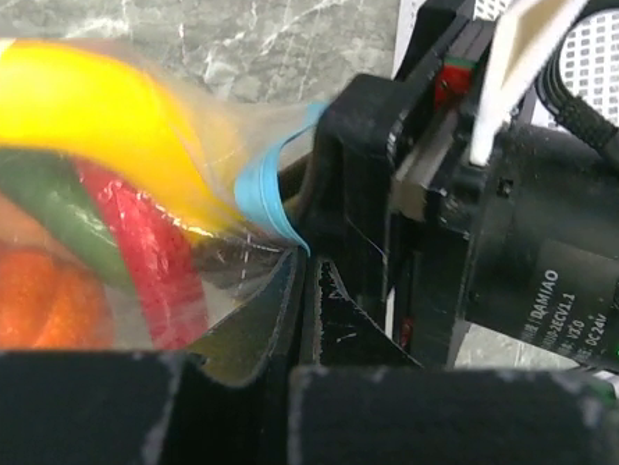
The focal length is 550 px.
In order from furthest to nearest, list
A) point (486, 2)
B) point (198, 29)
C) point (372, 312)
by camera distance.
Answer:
point (486, 2), point (198, 29), point (372, 312)

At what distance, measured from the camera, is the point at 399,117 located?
0.333 ft

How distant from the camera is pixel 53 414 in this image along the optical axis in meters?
0.033

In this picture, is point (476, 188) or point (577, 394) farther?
point (476, 188)

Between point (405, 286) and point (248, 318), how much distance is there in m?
0.052

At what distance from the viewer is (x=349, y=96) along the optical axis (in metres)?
0.108

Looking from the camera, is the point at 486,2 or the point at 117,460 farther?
the point at 486,2

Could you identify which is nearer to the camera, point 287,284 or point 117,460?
point 117,460

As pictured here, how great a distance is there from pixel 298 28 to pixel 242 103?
7.7 centimetres

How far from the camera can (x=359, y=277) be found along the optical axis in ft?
0.417

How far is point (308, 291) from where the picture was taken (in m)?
0.112

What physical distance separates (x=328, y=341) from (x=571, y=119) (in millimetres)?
79

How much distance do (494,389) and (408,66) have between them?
131 millimetres

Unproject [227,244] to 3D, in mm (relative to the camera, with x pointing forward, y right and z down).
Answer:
(176, -26, 4)

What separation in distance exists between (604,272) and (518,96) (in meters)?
0.045

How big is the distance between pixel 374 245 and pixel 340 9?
0.346m

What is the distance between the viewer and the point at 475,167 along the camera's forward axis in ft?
0.342

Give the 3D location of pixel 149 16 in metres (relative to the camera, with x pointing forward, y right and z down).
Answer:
(0.337, -0.101, -0.136)

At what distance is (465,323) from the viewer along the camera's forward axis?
143mm

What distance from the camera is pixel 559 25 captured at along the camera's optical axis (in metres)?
0.090

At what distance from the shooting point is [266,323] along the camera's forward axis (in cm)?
9.4

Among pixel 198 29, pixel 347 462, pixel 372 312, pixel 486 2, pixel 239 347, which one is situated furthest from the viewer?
pixel 486 2

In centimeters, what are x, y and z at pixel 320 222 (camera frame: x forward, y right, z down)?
(12.8, 0.3, -0.3)
